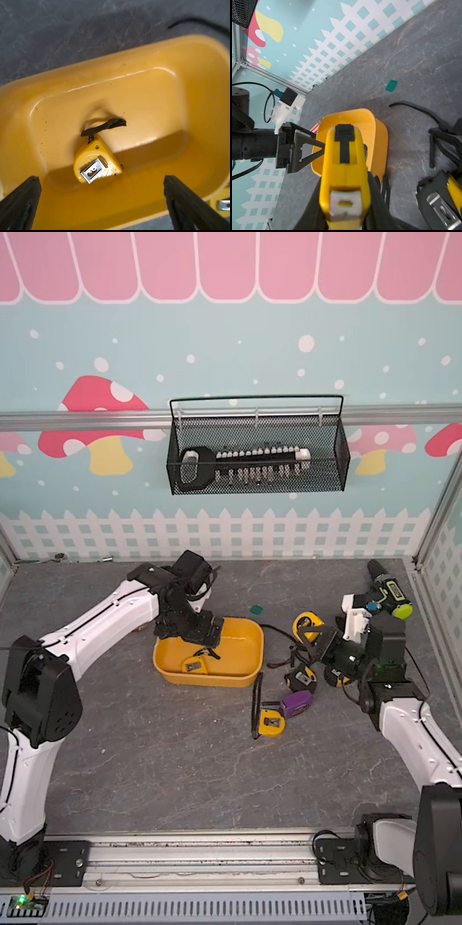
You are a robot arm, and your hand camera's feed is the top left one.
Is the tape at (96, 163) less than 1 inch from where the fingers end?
No
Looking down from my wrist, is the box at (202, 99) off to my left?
No
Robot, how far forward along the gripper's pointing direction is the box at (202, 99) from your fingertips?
9.1 centimeters
